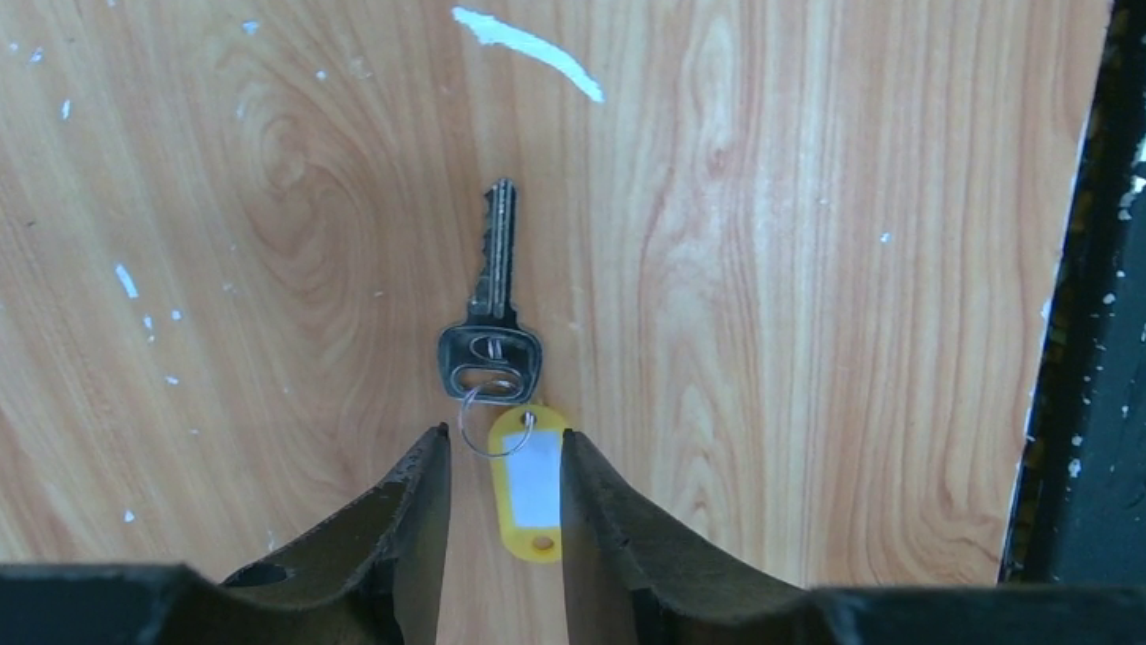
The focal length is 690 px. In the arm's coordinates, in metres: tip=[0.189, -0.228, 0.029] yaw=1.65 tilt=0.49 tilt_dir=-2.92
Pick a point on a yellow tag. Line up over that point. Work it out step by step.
Yellow tag: pixel (525, 473)
Where the gripper would land: (511, 402)
Error right in the picture ≈ 0.003 m
Error up in the picture ≈ -0.020 m
Picture right, in the arm's axes = (cos(yaw), sin(yaw)) = (cos(1.65), sin(1.65)) = (-0.079, 0.997)
Picture up, in the arm's axes = (-sin(yaw), cos(yaw)) = (-0.997, -0.079)
Move = error right × picture right + error up × picture up = 0.003 × (-0.079, 0.997) + (-0.020) × (-0.997, -0.079) = (0.020, 0.005) m
Target = tip + move = (0.189, -0.228) + (0.020, 0.005) = (0.209, -0.223) m
Length of the move = √(0.020² + 0.005²) = 0.021 m
Lined up already (within 0.02 m)? 0.021 ≥ 0.02, so no
